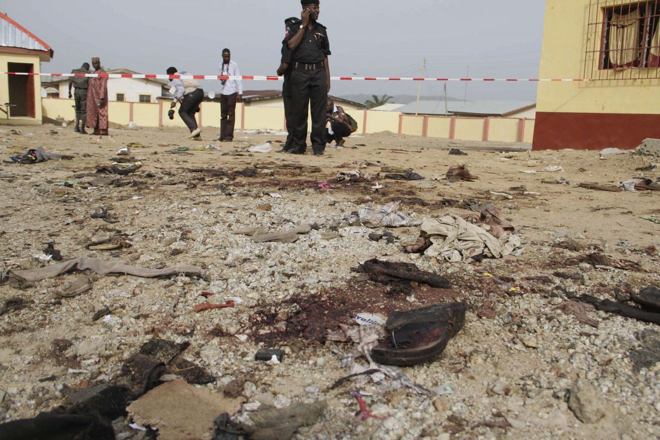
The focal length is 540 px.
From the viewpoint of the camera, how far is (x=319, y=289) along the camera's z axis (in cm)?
287

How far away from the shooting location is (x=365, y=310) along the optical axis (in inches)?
103

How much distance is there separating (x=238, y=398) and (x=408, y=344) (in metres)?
0.71

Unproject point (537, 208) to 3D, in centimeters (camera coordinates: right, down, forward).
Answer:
(182, -10, 476)

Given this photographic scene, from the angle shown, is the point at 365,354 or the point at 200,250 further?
the point at 200,250

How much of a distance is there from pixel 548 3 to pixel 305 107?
531 cm

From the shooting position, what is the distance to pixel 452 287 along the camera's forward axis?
2.89 meters

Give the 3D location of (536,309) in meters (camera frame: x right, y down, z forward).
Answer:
(0.99, 0.43, 2.61)

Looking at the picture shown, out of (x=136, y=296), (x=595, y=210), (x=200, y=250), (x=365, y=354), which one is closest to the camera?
(x=365, y=354)

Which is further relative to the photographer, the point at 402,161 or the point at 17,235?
the point at 402,161

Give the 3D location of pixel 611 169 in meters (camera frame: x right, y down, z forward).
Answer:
(4.01, -0.73, 7.70)

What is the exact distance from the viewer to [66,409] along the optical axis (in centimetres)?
184

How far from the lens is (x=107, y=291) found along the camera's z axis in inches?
111

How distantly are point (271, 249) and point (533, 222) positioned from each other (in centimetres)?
207

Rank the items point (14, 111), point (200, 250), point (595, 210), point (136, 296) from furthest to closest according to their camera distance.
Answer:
point (14, 111) → point (595, 210) → point (200, 250) → point (136, 296)

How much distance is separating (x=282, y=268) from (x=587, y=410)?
182 centimetres

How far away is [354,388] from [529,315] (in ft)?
3.37

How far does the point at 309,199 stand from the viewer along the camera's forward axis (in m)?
4.88

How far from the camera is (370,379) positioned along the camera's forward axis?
2040 mm

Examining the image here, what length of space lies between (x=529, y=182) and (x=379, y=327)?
467 centimetres

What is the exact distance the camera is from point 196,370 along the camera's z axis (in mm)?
2132

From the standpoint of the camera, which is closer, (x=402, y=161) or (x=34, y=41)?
(x=402, y=161)

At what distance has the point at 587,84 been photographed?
9821mm
